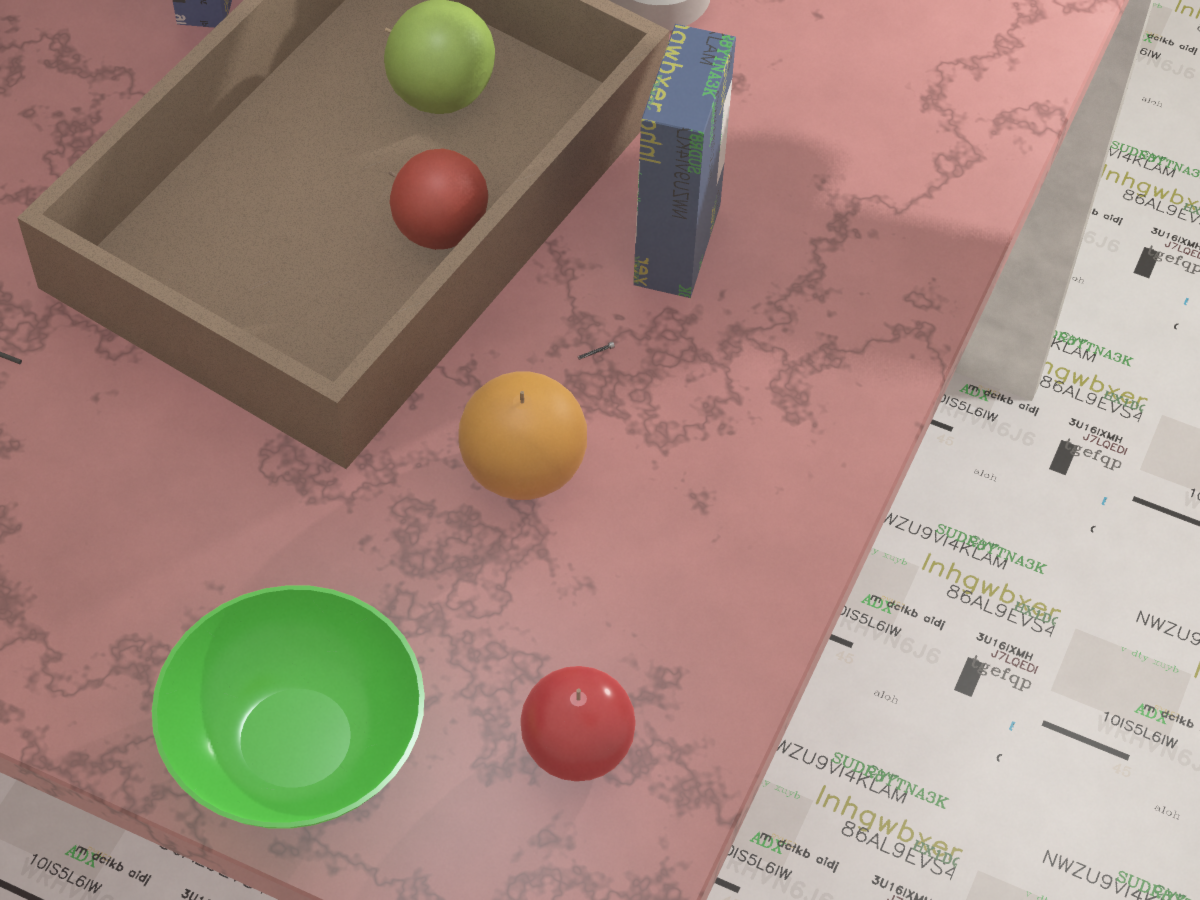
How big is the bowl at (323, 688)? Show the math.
Physical size ≈ 15.7 cm
Edges: (166, 767), (409, 646)
Size in pixels = √((409 - 166)² + (767 - 646)²) = 271 px
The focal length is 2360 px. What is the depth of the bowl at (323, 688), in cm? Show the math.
Depth = focal length · physical size / size in pixels = 2360 · 15.7 / 271 = 136.7 cm
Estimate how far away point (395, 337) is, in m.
1.485
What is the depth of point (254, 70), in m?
1.680
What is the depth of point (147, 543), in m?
1.485
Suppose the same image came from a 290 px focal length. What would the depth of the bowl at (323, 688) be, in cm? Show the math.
Depth = focal length · physical size / size in pixels = 290 · 15.7 / 271 = 16.8 cm
